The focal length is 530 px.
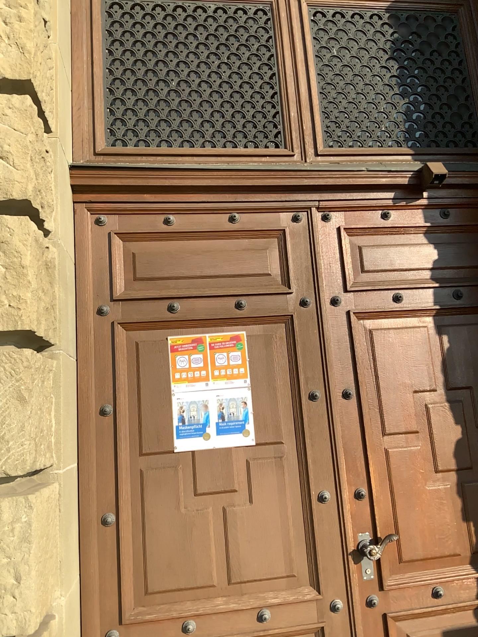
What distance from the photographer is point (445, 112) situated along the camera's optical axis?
337 centimetres

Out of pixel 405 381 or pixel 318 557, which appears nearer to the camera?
pixel 318 557

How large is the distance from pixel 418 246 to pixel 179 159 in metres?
1.47

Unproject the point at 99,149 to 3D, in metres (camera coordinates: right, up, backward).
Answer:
(-0.76, 0.89, -2.90)

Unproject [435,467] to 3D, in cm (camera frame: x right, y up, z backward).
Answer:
(107, -85, -287)

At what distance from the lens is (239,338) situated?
286cm

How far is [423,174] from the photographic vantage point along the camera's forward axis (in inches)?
122

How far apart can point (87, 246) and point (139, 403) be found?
34.4 inches

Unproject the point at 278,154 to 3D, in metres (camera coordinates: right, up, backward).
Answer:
(0.24, 0.91, -3.07)

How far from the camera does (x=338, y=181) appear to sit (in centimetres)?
305

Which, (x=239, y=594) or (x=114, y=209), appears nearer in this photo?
(x=239, y=594)

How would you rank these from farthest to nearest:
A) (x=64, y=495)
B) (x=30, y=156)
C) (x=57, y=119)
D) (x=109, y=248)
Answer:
(x=109, y=248) > (x=57, y=119) > (x=64, y=495) > (x=30, y=156)

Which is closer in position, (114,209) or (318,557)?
(318,557)

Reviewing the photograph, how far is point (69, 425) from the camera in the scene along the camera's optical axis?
7.77 ft

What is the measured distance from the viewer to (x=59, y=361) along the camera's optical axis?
2316 mm

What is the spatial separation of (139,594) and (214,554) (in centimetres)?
40

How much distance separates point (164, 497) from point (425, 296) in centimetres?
183

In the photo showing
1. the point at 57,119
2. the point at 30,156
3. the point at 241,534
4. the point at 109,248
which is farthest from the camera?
the point at 109,248

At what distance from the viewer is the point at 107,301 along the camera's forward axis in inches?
110

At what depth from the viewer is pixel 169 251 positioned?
2.91 m

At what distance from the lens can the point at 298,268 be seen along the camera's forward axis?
117 inches

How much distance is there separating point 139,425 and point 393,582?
1.54 meters

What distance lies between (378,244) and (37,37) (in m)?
2.03
